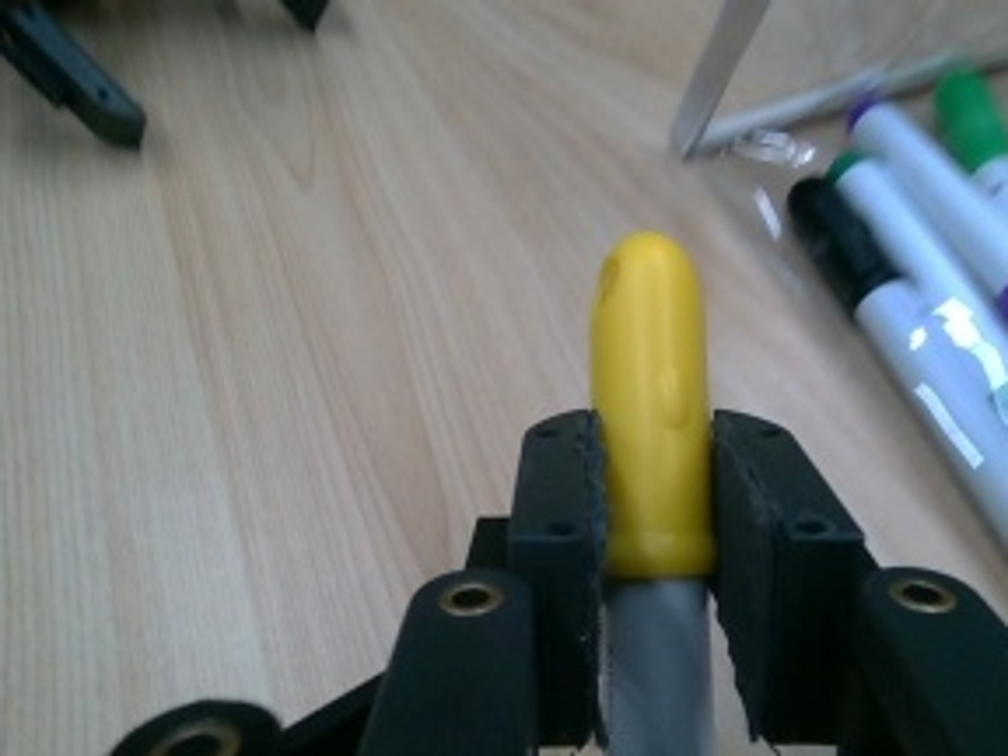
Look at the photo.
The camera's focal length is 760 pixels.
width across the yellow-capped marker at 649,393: 0.016m
